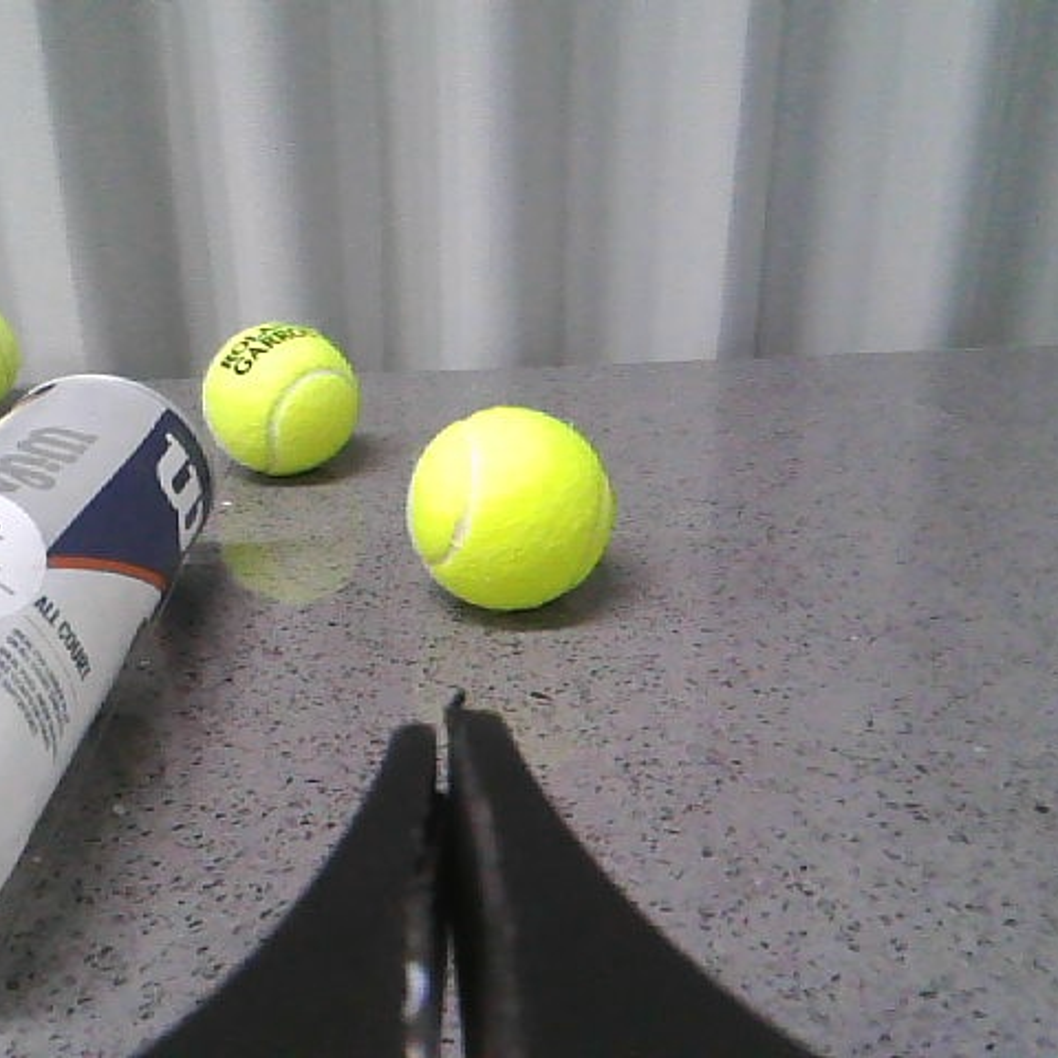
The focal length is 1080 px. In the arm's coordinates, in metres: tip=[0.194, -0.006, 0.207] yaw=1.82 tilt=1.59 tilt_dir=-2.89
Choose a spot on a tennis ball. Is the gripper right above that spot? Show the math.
Tennis ball: pixel (512, 505)
Spot straight below the gripper: below the picture
Error right in the picture ~ 0.017 m
Error up in the picture ~ 0.200 m
Picture right, in the arm's axes = (cos(yaw), sin(yaw)) = (cos(1.82), sin(1.82)) = (-0.247, 0.969)
Picture up, in the arm's axes = (-sin(yaw), cos(yaw)) = (-0.969, -0.247)
Move = error right * picture right + error up * picture up = 0.017 * (-0.247, 0.969) + 0.200 * (-0.969, -0.247) = (-0.198, -0.033) m
New position = tip + move = (0.194, -0.006) + (-0.198, -0.033) = (-0.004, -0.039) m
Distance to move = sqrt((-0.198)**2 + (-0.033)**2) = 0.201 m
Lined up (within 0.02 m)? 0.201 >= 0.02, so no
